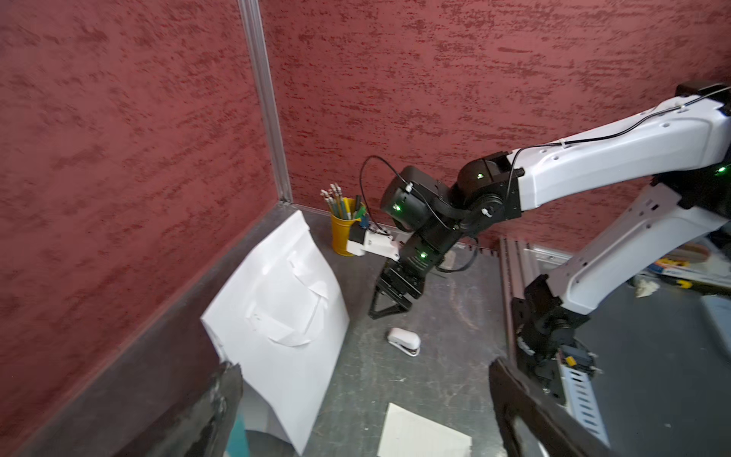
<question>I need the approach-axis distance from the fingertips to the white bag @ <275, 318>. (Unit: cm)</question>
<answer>Roughly 20.7 centimeters</answer>
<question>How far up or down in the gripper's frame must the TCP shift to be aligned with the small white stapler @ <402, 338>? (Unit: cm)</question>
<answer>Down by 31.5 centimeters</answer>
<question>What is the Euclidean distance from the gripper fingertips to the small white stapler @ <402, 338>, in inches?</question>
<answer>Roughly 17.0 inches</answer>
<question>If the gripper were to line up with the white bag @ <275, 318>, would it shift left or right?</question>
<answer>Left</answer>
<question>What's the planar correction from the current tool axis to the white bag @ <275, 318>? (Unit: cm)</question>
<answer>Left by 12.3 centimeters, down by 18.3 centimeters</answer>
